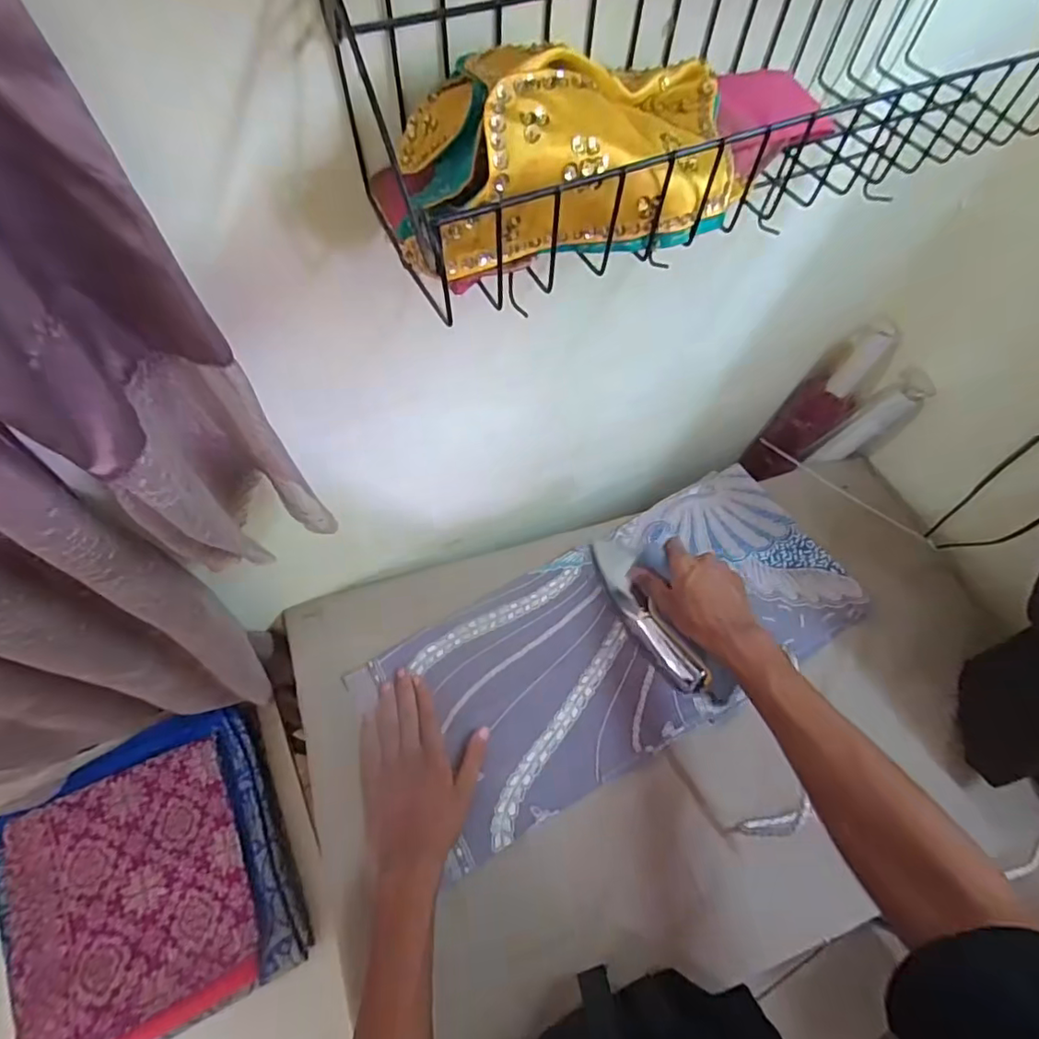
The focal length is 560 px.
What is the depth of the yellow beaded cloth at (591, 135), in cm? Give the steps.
Edge pixels: (398, 162), (732, 162)
Real size ≈ 15.4 cm
Size in the image = 732 - 398 = 334 px
Distance = focal length · real size / size in the image = 560 · 15.4 / 334 = 25.8 cm
